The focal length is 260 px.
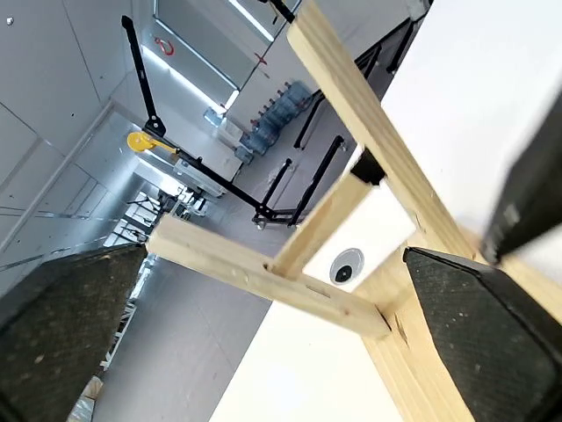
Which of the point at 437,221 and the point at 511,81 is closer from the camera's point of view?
the point at 437,221

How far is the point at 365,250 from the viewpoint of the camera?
0.359 metres

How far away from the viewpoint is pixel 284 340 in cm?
39.3

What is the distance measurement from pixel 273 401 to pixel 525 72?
19.58 inches

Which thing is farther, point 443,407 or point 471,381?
point 443,407

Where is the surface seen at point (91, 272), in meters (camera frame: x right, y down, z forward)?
(-0.049, 0.011, 0.069)

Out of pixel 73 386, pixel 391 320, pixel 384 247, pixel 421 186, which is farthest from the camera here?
pixel 384 247

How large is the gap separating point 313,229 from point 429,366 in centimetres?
13.9

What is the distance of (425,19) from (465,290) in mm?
760

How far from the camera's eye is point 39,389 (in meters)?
0.051

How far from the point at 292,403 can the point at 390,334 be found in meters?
0.160

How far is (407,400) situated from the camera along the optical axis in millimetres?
209

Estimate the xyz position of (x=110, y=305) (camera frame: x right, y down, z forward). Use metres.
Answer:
(-0.048, 0.021, 0.076)

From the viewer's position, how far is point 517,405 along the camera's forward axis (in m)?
0.049

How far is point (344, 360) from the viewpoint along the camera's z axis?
29.4cm

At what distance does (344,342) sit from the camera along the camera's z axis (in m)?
0.306

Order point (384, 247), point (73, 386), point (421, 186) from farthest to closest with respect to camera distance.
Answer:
point (384, 247)
point (421, 186)
point (73, 386)

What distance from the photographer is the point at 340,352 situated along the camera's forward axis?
11.96 inches

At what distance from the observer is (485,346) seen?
5.9cm

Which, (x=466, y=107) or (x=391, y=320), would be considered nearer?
(x=391, y=320)

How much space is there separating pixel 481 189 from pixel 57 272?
1.097ft

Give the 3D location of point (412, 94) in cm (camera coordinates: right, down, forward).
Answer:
(23.4, -24.1, 47.5)
